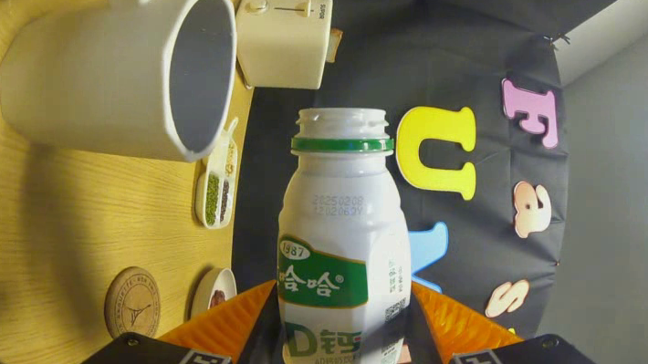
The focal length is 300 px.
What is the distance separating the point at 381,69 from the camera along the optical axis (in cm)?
91.6

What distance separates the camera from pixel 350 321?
0.344 ft

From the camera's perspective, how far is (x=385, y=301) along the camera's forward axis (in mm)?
109

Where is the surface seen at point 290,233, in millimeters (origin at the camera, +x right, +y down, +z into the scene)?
(-13, 22, 110)

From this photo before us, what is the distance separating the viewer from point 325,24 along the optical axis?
468mm

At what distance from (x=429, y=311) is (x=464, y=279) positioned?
97.1cm

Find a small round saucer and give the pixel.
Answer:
[213, 291]

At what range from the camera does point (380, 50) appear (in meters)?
0.919

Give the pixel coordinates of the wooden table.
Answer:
[28, 210]

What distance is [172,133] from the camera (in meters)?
0.111

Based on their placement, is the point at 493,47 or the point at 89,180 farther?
the point at 493,47

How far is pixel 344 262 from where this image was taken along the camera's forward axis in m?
0.102

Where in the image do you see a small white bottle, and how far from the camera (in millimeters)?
(342, 256), 102 millimeters

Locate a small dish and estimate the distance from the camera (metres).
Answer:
[218,179], 0.483 metres

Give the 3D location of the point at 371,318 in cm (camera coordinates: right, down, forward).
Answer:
(1.8, 6.3, 10.6)

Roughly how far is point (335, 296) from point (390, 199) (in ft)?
0.154

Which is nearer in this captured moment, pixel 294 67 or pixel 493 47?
pixel 294 67

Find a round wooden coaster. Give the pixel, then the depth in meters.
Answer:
[132,302], 0.218 meters

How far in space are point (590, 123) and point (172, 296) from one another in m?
2.407

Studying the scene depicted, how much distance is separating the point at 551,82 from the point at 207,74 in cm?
147.9

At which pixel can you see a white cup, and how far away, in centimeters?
(119, 74), 9.0 centimeters

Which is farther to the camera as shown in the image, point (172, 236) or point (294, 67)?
point (294, 67)

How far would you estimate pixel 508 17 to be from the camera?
0.922 m
